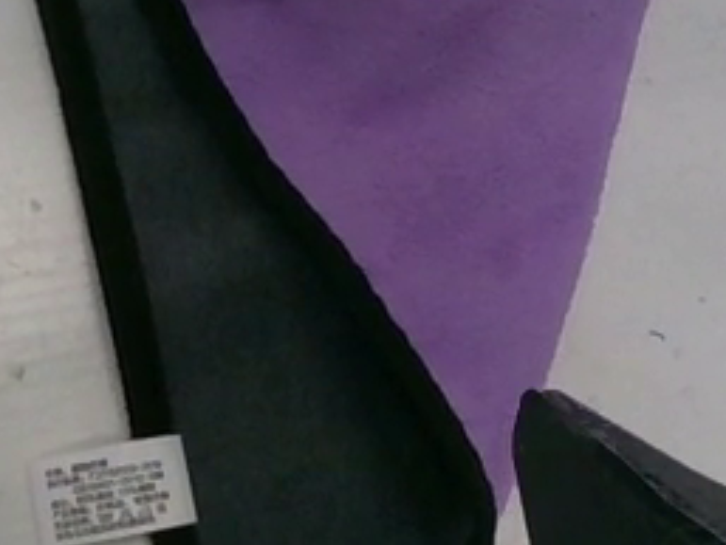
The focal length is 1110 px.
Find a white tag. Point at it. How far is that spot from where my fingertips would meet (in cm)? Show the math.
Where the fingertips would meet: pixel (194, 414), depth ≈ 14.8 cm
White tag: pixel (128, 489), depth ≈ 25.4 cm
Ahead = object depth - fingertip depth = 25.4 - 14.8 = 10.6 cm
Right of the fingertips ≈ -2.1 cm
Down from the fingertips ≈ 3.5 cm
Straight-line distance = √(ahead² + right² + down²) = √(10.6² + (-2.1)² + 3.5²) = 11.4 cm
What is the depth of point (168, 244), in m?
0.270
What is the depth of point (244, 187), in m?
0.280
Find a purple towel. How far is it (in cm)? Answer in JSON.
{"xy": [436, 88], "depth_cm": 30.4}
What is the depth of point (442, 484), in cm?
27.7
